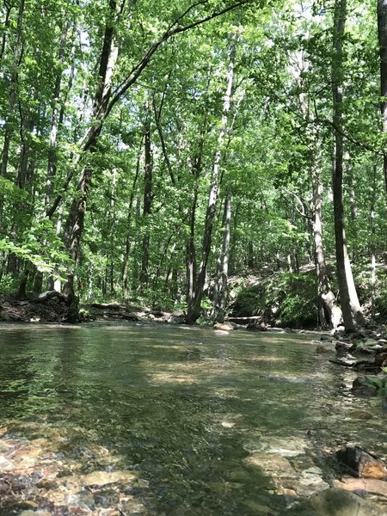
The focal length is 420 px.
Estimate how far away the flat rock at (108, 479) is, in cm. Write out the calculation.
Edge pixels: (81, 479), (135, 477)
Physical span ≈ 27.2 cm
Span in the image = sqrt((135 - 81)^2 + (479 - 477)^2) = 54 px
Distance from the camera = focal length * physical span / span in the image = 420 * 27.2 / 54 = 211.6 cm
